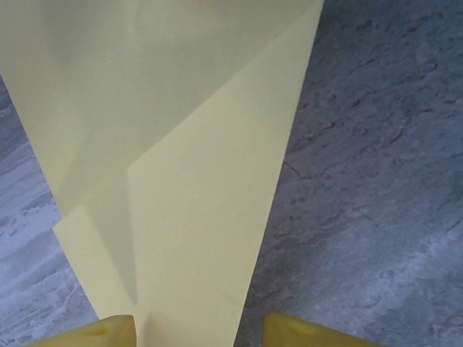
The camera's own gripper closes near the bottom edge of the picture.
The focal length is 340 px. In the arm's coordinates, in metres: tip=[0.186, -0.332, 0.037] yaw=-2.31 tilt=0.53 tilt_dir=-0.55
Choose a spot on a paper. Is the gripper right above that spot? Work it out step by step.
Paper: pixel (156, 105)
Spot straight below the gripper: (203, 317)
Error right in the picture ≈ -0.014 m
Error up in the picture ≈ 0.071 m
Picture right, in the arm's axes = (cos(yaw), sin(yaw)) = (cos(-2.31), sin(-2.31)) = (-0.674, -0.739)
Picture up, in the arm's axes = (-sin(yaw), cos(yaw)) = (0.739, -0.674)
Move = error right * picture right + error up * picture up = -0.014 * (-0.674, -0.739) + 0.071 * (0.739, -0.674) = (0.062, -0.038) m
New position = tip + move = (0.186, -0.332) + (0.062, -0.038) = (0.248, -0.370) m
Distance to move = sqrt(0.062^2 + (-0.038)^2) = 0.073 m
Lined up (within 0.02 m)? 0.073 >= 0.02, so no
